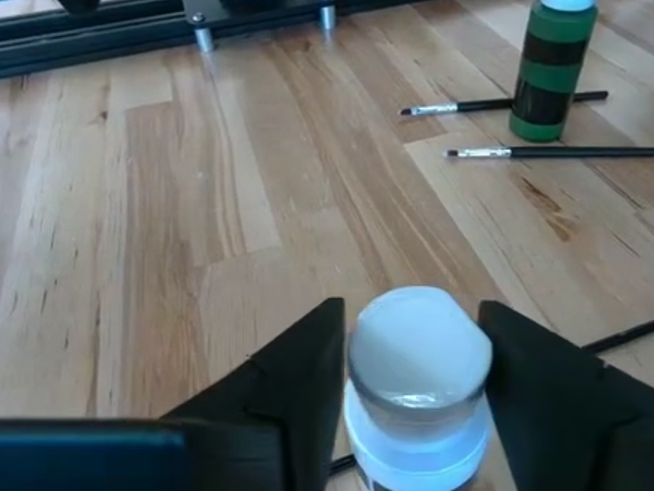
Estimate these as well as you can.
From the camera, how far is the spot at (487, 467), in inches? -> 6.5 inches
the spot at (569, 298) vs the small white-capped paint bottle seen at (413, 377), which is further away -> The spot at (569, 298)
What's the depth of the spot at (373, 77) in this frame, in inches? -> 14.0 inches
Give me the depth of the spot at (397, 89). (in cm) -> 34.2 centimeters
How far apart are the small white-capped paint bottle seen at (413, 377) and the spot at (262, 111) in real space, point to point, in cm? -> 28.2 centimeters
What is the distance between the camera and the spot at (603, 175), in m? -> 0.259 meters
